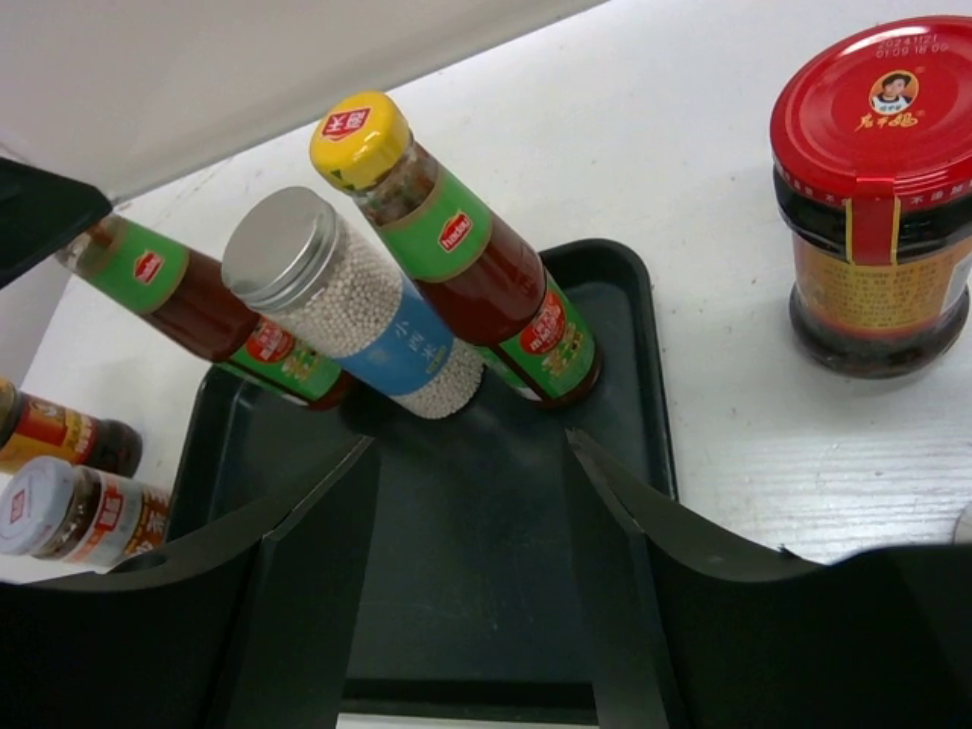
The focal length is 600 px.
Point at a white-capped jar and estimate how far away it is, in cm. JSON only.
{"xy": [298, 265], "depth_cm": 24.5}
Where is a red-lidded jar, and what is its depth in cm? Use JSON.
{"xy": [869, 128], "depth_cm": 16.8}
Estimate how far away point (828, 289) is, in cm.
21.6
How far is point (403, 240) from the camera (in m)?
0.215
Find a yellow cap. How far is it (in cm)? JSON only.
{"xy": [362, 135], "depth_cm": 18.5}
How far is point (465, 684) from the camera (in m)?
0.287
